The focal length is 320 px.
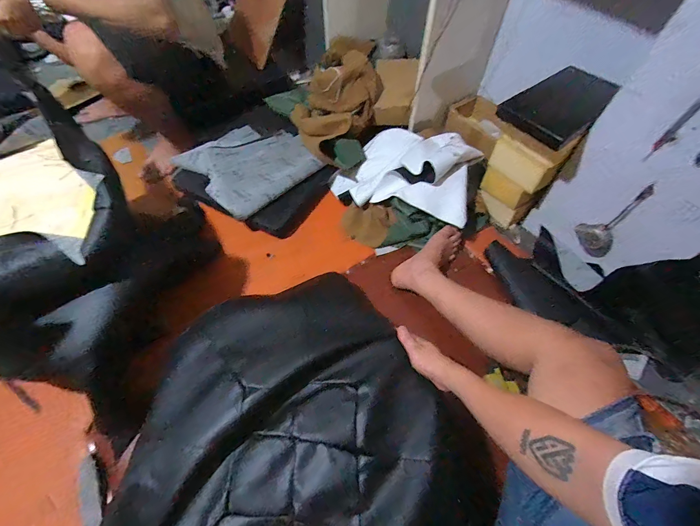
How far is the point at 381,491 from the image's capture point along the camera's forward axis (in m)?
0.47

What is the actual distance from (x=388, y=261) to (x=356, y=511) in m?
0.60

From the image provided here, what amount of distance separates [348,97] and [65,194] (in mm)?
815

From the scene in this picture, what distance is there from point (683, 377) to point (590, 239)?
13.57 inches

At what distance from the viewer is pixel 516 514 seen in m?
0.43

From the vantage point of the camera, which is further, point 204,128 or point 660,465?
point 204,128

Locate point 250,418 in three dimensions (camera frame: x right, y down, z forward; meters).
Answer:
(-0.161, 0.251, 0.515)

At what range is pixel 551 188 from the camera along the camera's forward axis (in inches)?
32.93

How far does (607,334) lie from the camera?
0.75m

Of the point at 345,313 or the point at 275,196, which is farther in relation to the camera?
the point at 275,196

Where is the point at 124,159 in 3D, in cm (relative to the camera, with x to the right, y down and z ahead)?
(-76.9, -35.3, 108.6)

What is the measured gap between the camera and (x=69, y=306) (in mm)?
580

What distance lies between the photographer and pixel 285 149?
1.01m

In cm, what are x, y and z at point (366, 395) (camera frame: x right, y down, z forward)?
(2.8, 22.9, 54.9)

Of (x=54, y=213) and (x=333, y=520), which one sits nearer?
(x=333, y=520)

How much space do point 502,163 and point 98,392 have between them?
1040mm

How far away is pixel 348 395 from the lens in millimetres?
549

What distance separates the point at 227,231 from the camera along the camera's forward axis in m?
0.95

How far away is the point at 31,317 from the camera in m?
0.56

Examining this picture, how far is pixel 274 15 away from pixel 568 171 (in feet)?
3.60

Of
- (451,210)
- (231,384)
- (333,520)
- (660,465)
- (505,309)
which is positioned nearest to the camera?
(660,465)

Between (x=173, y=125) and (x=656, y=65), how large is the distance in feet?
4.15

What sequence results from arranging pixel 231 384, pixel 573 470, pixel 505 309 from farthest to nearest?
pixel 505 309
pixel 231 384
pixel 573 470
